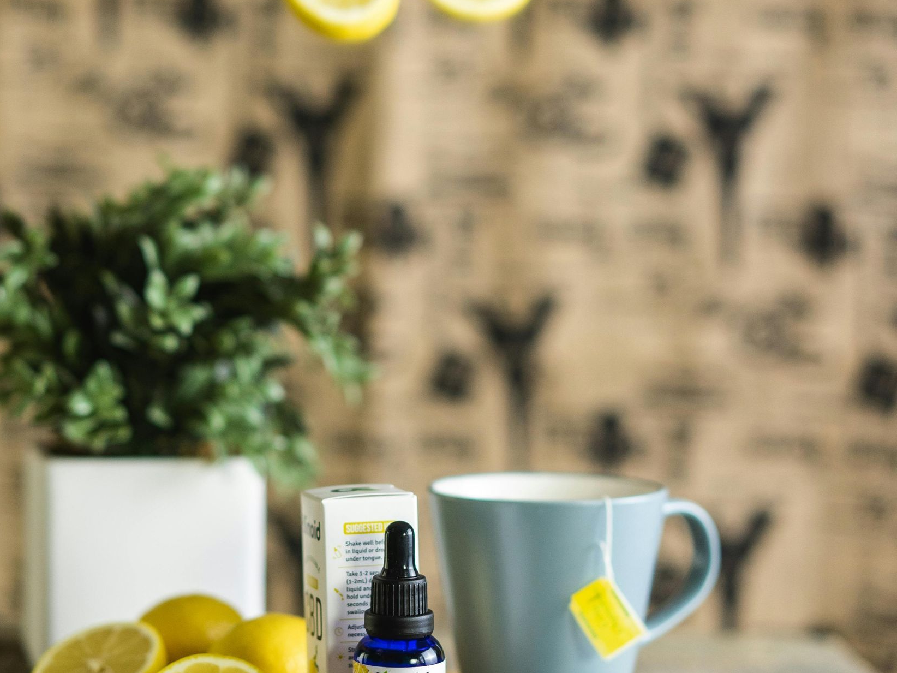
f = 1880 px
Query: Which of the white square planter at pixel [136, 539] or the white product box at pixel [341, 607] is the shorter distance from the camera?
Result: white product box
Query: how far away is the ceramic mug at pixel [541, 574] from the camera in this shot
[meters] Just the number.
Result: 0.748
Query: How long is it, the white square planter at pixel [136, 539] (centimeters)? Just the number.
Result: 11.7
